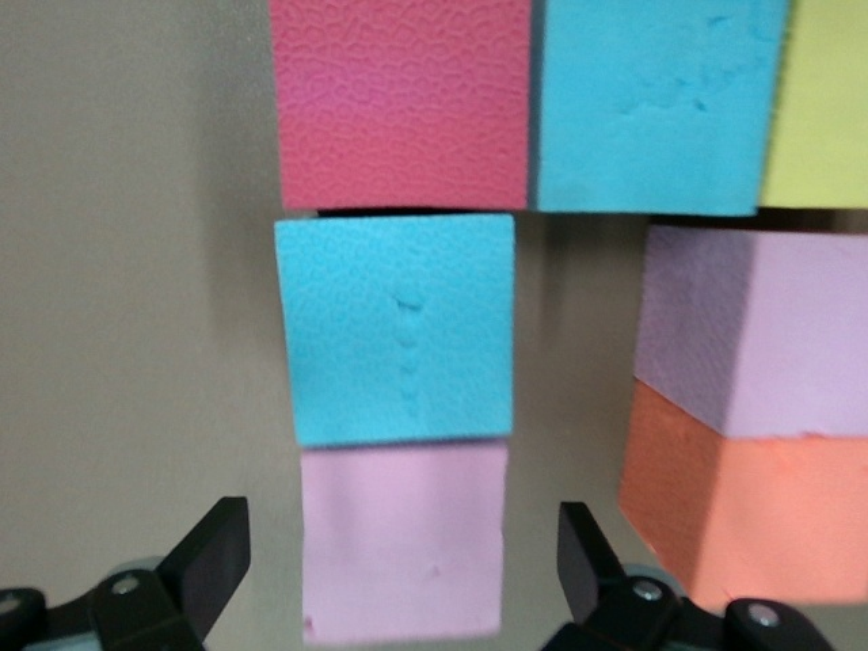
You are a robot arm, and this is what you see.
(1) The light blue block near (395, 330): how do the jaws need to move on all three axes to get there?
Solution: 1 millimeter left / 65 millimeters up / 24 millimeters back
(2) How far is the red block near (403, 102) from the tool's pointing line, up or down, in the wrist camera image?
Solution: 119 millimeters up
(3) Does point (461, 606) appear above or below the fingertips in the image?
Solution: below
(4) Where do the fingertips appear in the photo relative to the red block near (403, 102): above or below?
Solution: below
